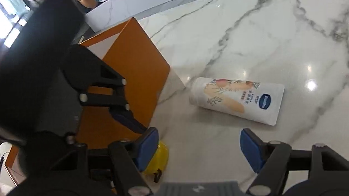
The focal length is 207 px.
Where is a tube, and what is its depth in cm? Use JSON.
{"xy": [237, 100], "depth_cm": 23.6}
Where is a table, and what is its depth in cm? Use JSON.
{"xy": [327, 41], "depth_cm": 24.4}
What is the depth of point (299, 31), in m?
0.282
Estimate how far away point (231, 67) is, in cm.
29.5
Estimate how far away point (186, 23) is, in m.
0.457
